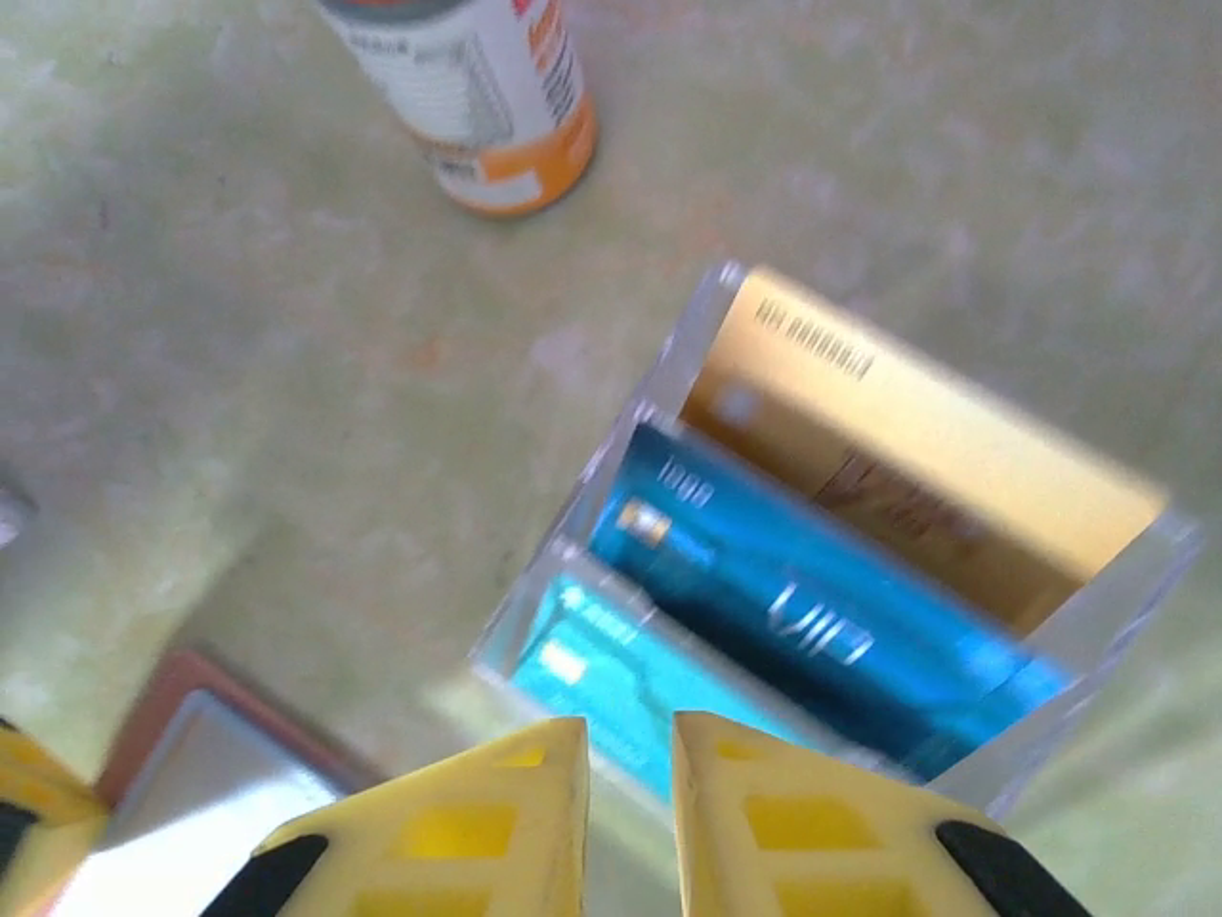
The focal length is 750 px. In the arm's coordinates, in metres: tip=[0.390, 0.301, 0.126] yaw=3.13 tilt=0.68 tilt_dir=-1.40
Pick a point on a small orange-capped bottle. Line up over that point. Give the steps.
Small orange-capped bottle: pixel (489, 96)
Where the gripper would land: (676, 702)
Gap right in the picture ≈ -0.036 m
Gap up in the picture ≈ 0.138 m
Picture right, in the arm's axes = (cos(yaw), sin(yaw)) = (cos(3.13), sin(3.13)) = (-1.000, 0.012)
Picture up, in the arm's axes = (-sin(yaw), cos(yaw)) = (-0.012, -1.000)
Move = gap right · picture right + gap up · picture up = -0.036 · (-1.000, 0.012) + 0.138 · (-0.012, -1.000) = (0.034, -0.138) m
New position = tip + move = (0.390, 0.301) + (0.034, -0.138) = (0.424, 0.163) m
Distance to move = √(0.034² + (-0.138)²) = 0.142 m
Lined up before moving (within 0.02 m)? 0.142 ≥ 0.02, so no
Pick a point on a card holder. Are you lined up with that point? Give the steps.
Card holder: pixel (203, 755)
Where the gripper would land: (676, 702)
Gap right in the picture ≈ -0.138 m
Gap up in the picture ≈ -0.017 m
Picture right, in the arm's axes = (cos(yaw), sin(yaw)) = (cos(3.13), sin(3.13)) = (-1.000, 0.012)
Picture up, in the arm's axes = (-sin(yaw), cos(yaw)) = (-0.012, -1.000)
Move = gap right · picture right + gap up · picture up = -0.138 · (-1.000, 0.012) + (-0.017) · (-0.012, -1.000) = (0.138, 0.015) m
New position = tip + move = (0.390, 0.301) + (0.138, 0.015) = (0.528, 0.316) m
Distance to move = √(0.138² + 0.015²) = 0.139 m
Lined up (within 0.02 m)? 0.139 ≥ 0.02, so no
